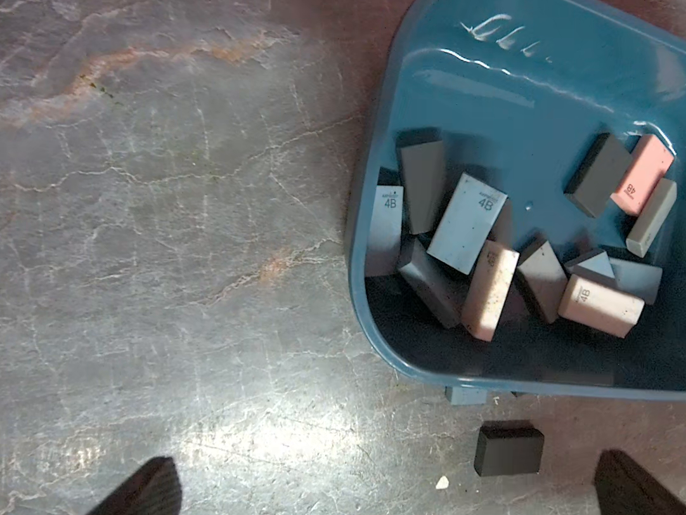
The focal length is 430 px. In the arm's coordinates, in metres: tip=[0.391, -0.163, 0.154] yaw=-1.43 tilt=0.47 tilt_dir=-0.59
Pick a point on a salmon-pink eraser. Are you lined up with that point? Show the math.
Salmon-pink eraser: pixel (651, 155)
Going straight down, the gripper lands at: (302, 302)
Error right in the picture ≈ 0.222 m
Error up in the picture ≈ 0.074 m
Picture right, in the arm's axes = (cos(yaw), sin(yaw)) = (cos(-1.43), sin(-1.43)) = (0.140, -0.990)
Picture up, in the arm's axes = (-sin(yaw), cos(yaw)) = (0.990, 0.140)
Move = error right × picture right + error up × picture up = 0.222 × (0.140, -0.990) + 0.074 × (0.990, 0.140) = (0.104, -0.209) m
New position = tip + move = (0.391, -0.163) + (0.104, -0.209) = (0.495, -0.372) m
Length of the move = √(0.104² + (-0.209)²) = 0.233 m
Lined up (within 0.02 m)? 0.233 ≥ 0.02, so no
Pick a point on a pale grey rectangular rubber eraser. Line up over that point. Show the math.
Pale grey rectangular rubber eraser: pixel (647, 226)
Going straight down, the gripper lands at: (302, 302)
Error right in the picture ≈ 0.214 m
Error up in the picture ≈ 0.031 m
Picture right, in the arm's axes = (cos(yaw), sin(yaw)) = (cos(-1.43), sin(-1.43)) = (0.140, -0.990)
Picture up, in the arm's axes = (-sin(yaw), cos(yaw)) = (0.990, 0.140)
Move = error right × picture right + error up × picture up = 0.214 × (0.140, -0.990) + 0.031 × (0.990, 0.140) = (0.061, -0.208) m
New position = tip + move = (0.391, -0.163) + (0.061, -0.208) = (0.452, -0.371) m
Length of the move = √(0.061² + (-0.208)²) = 0.217 m
Lined up before the move (within 0.02 m)? 0.217 ≥ 0.02, so no
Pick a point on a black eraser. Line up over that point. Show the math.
Black eraser: pixel (507, 448)
Going straight down, the gripper lands at: (302, 302)
Error right in the picture ≈ 0.125 m
Error up in the picture ≈ -0.100 m
Picture right, in the arm's axes = (cos(yaw), sin(yaw)) = (cos(-1.43), sin(-1.43)) = (0.140, -0.990)
Picture up, in the arm's axes = (-sin(yaw), cos(yaw)) = (0.990, 0.140)
Move = error right × picture right + error up × picture up = 0.125 × (0.140, -0.990) + (-0.100) × (0.990, 0.140) = (-0.082, -0.138) m
New position = tip + move = (0.391, -0.163) + (-0.082, -0.138) = (0.309, -0.301) m
Length of the move = √((-0.082)² + (-0.138)²) = 0.161 m
Lined up before the move (within 0.02 m)? 0.161 ≥ 0.02, so no
